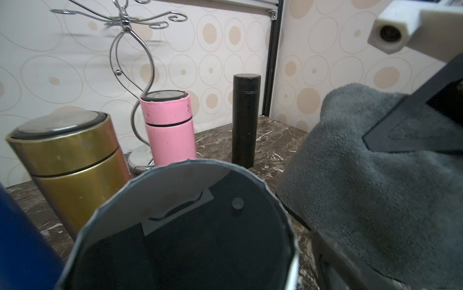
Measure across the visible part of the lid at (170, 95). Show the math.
Real span ≈ 5.5 cm
Opposite edges: (142, 97), (187, 94)
Apparent span = √((187 − 142)² + (97 − 94)²) = 45 px
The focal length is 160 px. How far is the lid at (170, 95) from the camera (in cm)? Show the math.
Distance = focal length × real span / apparent span = 160 × 5.5 / 45 = 19.6 cm
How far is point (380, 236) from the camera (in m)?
0.119
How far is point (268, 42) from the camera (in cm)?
73.3
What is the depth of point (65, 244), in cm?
27.0
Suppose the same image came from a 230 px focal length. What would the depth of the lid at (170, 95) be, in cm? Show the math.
Distance = focal length × real span / apparent span = 230 × 5.5 / 45 = 28.1 cm
